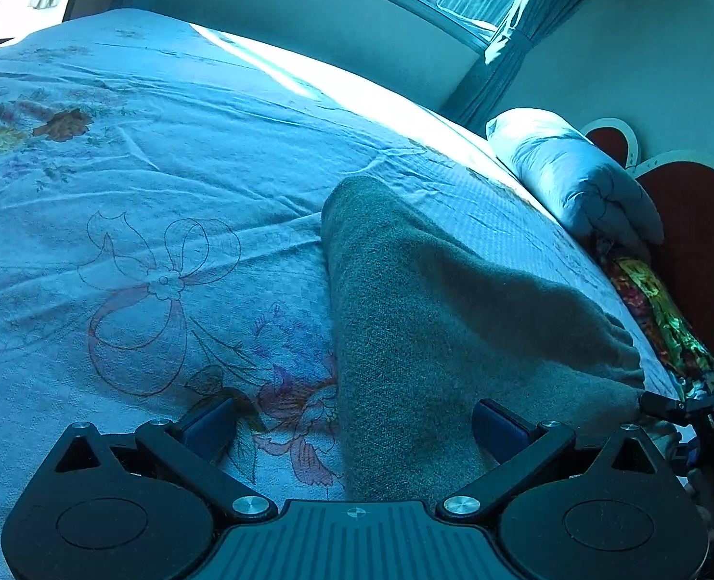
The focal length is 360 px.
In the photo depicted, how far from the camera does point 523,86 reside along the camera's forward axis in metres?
1.478

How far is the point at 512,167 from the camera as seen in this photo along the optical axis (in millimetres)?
998

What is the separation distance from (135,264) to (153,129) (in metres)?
0.181

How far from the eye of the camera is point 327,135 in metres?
0.405

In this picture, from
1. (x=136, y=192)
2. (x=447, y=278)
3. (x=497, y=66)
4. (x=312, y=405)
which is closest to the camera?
(x=312, y=405)

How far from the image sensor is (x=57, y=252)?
13.4cm

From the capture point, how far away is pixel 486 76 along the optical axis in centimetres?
144.6

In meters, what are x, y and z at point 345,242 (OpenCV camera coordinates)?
(-0.006, -0.023, 0.176)

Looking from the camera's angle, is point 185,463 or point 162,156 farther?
point 162,156

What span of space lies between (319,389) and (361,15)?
65.12 inches

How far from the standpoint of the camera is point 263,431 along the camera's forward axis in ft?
0.404

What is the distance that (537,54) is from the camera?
53.39 inches

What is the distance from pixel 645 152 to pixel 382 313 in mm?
1620

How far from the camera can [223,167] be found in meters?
0.258

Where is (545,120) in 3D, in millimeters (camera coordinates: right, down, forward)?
(607, -563, 963)

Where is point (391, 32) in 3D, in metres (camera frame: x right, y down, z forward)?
(0.152, -1.168, 1.316)

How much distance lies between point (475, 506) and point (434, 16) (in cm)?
186.3

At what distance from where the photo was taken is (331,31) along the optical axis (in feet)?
4.120

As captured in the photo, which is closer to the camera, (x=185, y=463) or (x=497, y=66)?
(x=185, y=463)

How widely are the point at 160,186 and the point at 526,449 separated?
0.242 metres

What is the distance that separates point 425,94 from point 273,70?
1.210 m

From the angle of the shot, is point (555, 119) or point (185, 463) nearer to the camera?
point (185, 463)

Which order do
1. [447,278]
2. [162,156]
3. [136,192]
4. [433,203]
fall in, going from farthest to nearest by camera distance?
[433,203], [162,156], [136,192], [447,278]
